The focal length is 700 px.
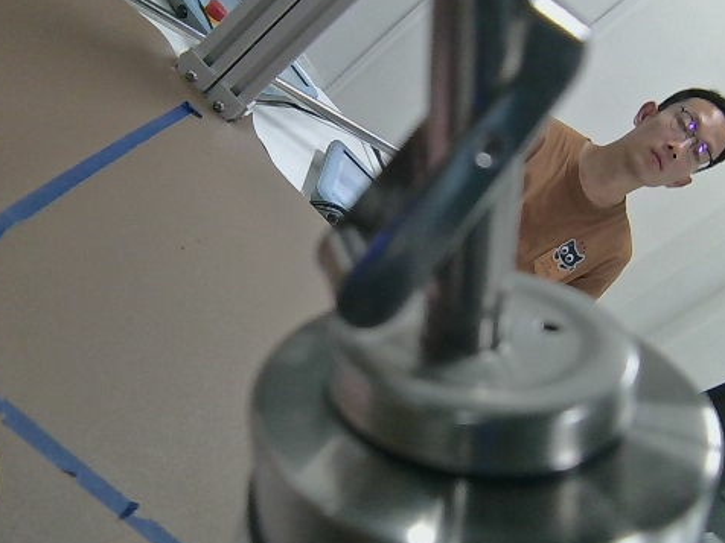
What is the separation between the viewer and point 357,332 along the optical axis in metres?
0.133

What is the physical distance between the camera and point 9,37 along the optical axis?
44.5 cm

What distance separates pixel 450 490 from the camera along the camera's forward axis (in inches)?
4.65

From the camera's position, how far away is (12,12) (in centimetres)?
46.5

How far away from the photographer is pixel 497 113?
113mm

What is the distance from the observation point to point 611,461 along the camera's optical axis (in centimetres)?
12.4

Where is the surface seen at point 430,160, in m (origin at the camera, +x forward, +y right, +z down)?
(0.118, 0.011, -0.019)

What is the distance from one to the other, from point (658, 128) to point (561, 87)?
4.933ft

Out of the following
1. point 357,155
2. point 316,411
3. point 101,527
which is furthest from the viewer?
point 357,155

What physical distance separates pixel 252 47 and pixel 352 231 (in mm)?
487

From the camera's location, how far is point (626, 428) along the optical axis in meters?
0.130

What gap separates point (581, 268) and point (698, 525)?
1.559m

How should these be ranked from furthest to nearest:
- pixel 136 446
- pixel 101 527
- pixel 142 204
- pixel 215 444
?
pixel 142 204
pixel 215 444
pixel 136 446
pixel 101 527

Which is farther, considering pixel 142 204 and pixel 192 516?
pixel 142 204

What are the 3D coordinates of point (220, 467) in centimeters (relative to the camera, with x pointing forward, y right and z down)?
(36.0, -7.3, 10.1)

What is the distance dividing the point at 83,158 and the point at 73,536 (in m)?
0.237

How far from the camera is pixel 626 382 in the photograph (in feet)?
0.422

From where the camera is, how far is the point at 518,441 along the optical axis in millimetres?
118

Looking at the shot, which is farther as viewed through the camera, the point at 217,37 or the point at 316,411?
the point at 217,37

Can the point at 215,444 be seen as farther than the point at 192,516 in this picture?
Yes

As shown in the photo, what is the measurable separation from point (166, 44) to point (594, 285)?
1271 millimetres

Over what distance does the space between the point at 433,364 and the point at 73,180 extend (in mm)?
341

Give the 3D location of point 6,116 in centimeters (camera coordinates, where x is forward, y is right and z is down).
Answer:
(39.7, -19.9, -8.7)
